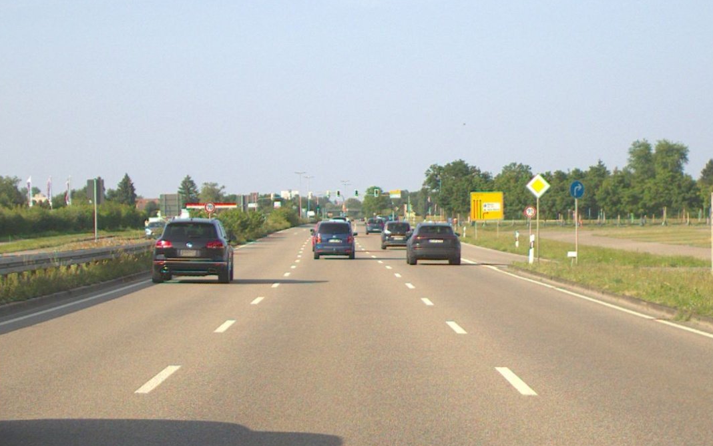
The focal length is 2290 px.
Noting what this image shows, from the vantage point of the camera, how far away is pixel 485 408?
19.1 m

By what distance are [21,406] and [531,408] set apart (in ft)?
13.9

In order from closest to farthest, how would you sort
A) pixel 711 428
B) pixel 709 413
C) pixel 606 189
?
pixel 711 428
pixel 709 413
pixel 606 189

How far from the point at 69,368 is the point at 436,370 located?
12.6 ft

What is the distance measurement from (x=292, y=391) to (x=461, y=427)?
3777 mm

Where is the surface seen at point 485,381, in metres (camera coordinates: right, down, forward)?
(1.26, 1.54, 22.38)

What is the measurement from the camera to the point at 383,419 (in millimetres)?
18044

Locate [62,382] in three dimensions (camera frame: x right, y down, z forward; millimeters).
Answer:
(-2791, 1506, 21713)

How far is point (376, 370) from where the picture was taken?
78.6ft

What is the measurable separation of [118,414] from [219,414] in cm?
81

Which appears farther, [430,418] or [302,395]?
[302,395]

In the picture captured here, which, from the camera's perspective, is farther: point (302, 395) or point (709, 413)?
point (302, 395)

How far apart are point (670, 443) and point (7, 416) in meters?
5.39

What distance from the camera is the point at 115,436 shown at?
1644 cm

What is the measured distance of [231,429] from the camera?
17.0m

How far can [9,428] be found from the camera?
55.4 feet

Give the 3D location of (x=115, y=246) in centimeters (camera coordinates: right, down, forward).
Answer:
(-608, 59, 5760)

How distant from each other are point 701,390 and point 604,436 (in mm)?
4835

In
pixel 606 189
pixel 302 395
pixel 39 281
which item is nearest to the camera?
pixel 302 395

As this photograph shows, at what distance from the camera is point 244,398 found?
65.7 feet

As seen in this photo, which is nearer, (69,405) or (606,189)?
(69,405)

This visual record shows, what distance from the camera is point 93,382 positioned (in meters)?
21.8

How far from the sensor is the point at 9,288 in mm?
39093
